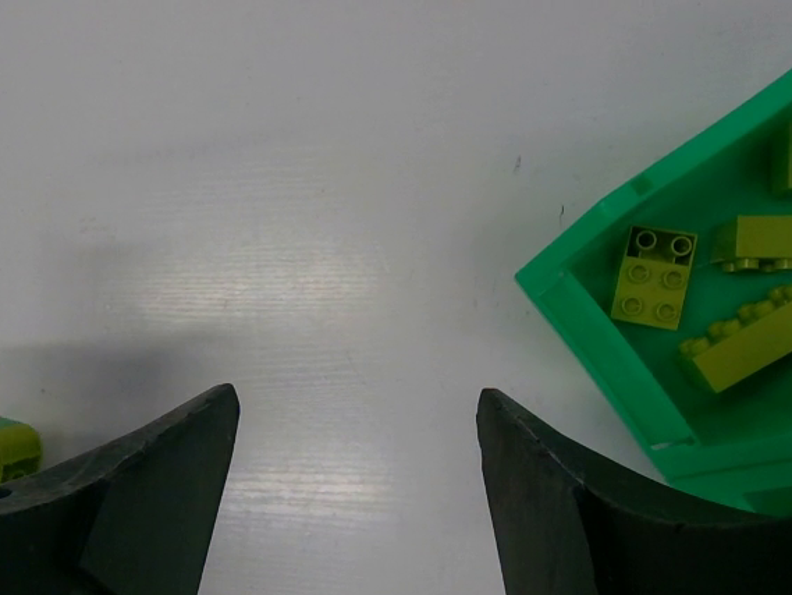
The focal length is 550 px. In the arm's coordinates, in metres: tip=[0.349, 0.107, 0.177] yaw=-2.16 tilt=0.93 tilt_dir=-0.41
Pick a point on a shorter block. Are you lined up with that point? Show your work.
Shorter block: at (767, 240)
Spot straight below the gripper: (434, 374)
Error right in the picture ≈ 0.155 m
Error up in the picture ≈ 0.064 m
Picture right, in the arm's axes = (cos(yaw), sin(yaw)) = (cos(-2.16), sin(-2.16)) = (-0.556, -0.831)
Picture up, in the arm's axes = (-sin(yaw), cos(yaw)) = (0.831, -0.556)
Move = error right × picture right + error up × picture up = 0.155 × (-0.556, -0.831) + 0.064 × (0.831, -0.556) = (-0.033, -0.164) m
Goal = tip + move = (0.349, 0.107) + (-0.033, -0.164) = (0.316, -0.057) m
Length of the move = √((-0.033)² + (-0.164)²) = 0.167 m
Lined up (within 0.02 m)? 0.167 ≥ 0.02, so no
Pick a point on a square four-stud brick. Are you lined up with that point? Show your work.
Square four-stud brick: at (653, 275)
Spot straight below the gripper: (434, 374)
Error right in the picture ≈ 0.109 m
Error up in the picture ≈ 0.050 m
Picture right, in the arm's axes = (cos(yaw), sin(yaw)) = (cos(-2.16), sin(-2.16)) = (-0.556, -0.831)
Picture up, in the arm's axes = (-sin(yaw), cos(yaw)) = (0.831, -0.556)
Move = error right × picture right + error up × picture up = 0.109 × (-0.556, -0.831) + 0.050 × (0.831, -0.556) = (-0.019, -0.118) m
Goal = tip + move = (0.349, 0.107) + (-0.019, -0.118) = (0.330, -0.011) m
Length of the move = √((-0.019)² + (-0.118)²) = 0.120 m
Lined up (within 0.02 m)? 0.120 ≥ 0.02, so no
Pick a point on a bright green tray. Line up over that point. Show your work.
Bright green tray: at (586, 321)
Spot straight below the gripper: (434, 374)
Error right in the picture ≈ 0.076 m
Error up in the picture ≈ 0.027 m
Picture right, in the arm's axes = (cos(yaw), sin(yaw)) = (cos(-2.16), sin(-2.16)) = (-0.556, -0.831)
Picture up, in the arm's axes = (-sin(yaw), cos(yaw)) = (0.831, -0.556)
Move = error right × picture right + error up × picture up = 0.076 × (-0.556, -0.831) + 0.027 × (0.831, -0.556) = (-0.020, -0.078) m
Goal = tip + move = (0.349, 0.107) + (-0.020, -0.078) = (0.329, 0.029) m
Length of the move = √((-0.020)² + (-0.078)²) = 0.081 m
Already lined up (within 0.02 m)? 0.081 ≥ 0.02, so no
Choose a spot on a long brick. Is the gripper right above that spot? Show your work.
Long brick: at (749, 335)
Spot straight below the gripper: (434, 374)
Error right in the picture ≈ 0.146 m
Error up in the picture ≈ 0.021 m
Picture right, in the arm's axes = (cos(yaw), sin(yaw)) = (cos(-2.16), sin(-2.16)) = (-0.556, -0.831)
Picture up, in the arm's axes = (-sin(yaw), cos(yaw)) = (0.831, -0.556)
Move = error right × picture right + error up × picture up = 0.146 × (-0.556, -0.831) + 0.021 × (0.831, -0.556) = (-0.064, -0.133) m
Goal = tip + move = (0.349, 0.107) + (-0.064, -0.133) = (0.285, -0.026) m
Length of the move = √((-0.064)² + (-0.133)²) = 0.148 m
Lined up (within 0.02 m)? 0.148 ≥ 0.02, so no
